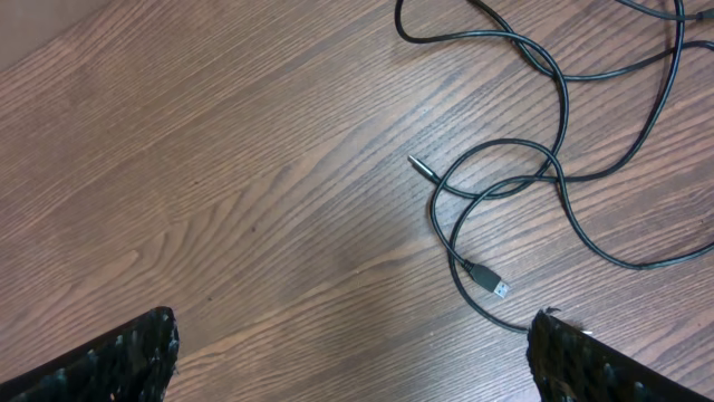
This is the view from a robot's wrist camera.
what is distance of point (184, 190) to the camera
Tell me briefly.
Around 14.7 in.
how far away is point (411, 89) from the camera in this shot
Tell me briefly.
About 13.5 in.
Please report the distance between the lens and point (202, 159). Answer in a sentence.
The camera is 14.6 in from point (202, 159).
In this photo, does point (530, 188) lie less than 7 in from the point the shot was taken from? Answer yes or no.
no
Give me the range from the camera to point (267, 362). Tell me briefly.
Approximately 13.9 in.
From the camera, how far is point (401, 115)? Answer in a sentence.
It's 13.5 in away.
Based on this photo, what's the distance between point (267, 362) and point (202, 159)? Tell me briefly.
Somewhere around 8.4 in.
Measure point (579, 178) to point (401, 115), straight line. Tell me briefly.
6.6 in
